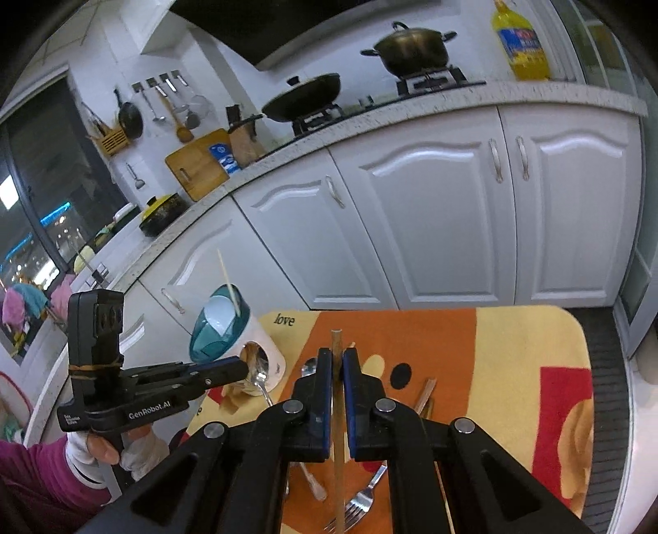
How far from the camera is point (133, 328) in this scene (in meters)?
0.571

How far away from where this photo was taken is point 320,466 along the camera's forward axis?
244mm

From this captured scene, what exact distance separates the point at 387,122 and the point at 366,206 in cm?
26.4

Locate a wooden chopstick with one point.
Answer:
(337, 411)

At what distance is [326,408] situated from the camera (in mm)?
82

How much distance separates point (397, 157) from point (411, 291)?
1.572ft

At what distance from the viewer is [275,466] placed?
0.055 m

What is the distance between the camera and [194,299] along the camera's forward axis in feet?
2.457

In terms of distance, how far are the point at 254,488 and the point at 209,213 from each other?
0.906m

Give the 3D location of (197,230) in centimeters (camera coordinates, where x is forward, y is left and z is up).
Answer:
(75.1, 44.8, 20.9)

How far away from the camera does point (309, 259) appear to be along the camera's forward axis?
97.1cm

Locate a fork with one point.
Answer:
[362,501]

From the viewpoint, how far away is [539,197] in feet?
1.416

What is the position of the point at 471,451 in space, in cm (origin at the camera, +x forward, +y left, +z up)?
(5.3, -4.0, -4.5)

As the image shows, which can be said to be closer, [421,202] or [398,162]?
[398,162]

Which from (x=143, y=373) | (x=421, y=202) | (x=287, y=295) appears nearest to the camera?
(x=143, y=373)

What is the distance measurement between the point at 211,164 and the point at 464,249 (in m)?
1.150

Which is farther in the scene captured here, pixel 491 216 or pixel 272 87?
pixel 272 87

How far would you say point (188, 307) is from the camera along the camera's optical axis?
0.732 meters
